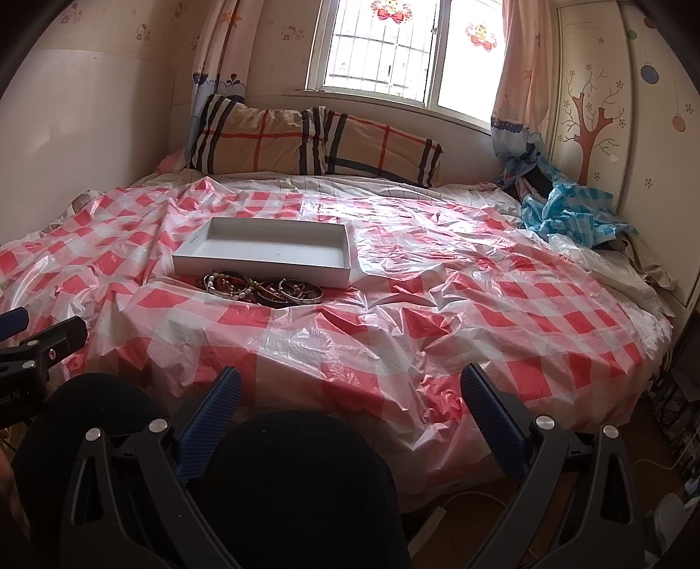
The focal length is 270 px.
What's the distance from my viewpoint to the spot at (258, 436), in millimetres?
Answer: About 155 mm.
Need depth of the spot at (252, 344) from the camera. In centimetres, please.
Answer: About 23.4 cm.
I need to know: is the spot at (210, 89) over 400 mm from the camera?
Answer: Yes.
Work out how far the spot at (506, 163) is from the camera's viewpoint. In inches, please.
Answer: About 49.5 in.
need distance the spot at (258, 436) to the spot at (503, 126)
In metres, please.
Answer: About 1.627 m.
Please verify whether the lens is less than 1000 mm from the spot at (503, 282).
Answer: Yes.
